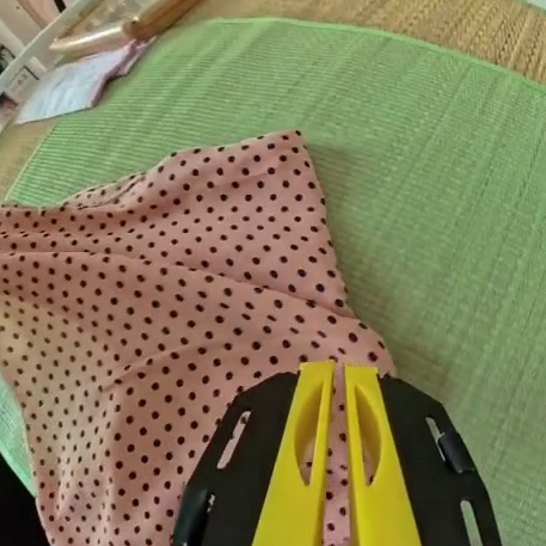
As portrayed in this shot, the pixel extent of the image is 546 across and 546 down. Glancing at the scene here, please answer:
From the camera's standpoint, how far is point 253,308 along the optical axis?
0.171 meters

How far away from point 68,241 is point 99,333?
0.072 m

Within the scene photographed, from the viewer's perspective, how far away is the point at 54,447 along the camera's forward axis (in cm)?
17.8

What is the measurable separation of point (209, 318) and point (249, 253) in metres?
0.040

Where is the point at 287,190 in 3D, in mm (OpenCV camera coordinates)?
(7, -48, 197)

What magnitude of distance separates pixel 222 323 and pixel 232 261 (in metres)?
0.035

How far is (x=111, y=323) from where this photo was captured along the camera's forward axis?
18.4cm

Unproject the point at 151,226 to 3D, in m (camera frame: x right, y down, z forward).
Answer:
(-0.076, -0.031, 0.210)

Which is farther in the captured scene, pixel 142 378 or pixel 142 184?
pixel 142 184

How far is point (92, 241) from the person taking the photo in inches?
8.24

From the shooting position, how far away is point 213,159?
20.6cm

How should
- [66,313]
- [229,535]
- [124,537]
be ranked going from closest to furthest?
[229,535], [124,537], [66,313]

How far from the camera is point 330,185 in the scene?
21.1 cm

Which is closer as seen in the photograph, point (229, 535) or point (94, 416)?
point (229, 535)

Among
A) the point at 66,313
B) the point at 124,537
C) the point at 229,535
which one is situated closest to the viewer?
the point at 229,535

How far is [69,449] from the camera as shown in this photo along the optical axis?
0.558 ft

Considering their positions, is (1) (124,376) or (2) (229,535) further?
(1) (124,376)

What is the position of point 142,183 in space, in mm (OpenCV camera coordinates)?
(-85, -61, 217)

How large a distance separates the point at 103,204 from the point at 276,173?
12.0cm

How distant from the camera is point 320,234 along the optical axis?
0.601 ft

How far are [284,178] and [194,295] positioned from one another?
0.276 feet

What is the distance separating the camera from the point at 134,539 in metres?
0.138

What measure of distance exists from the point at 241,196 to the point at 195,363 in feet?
0.324
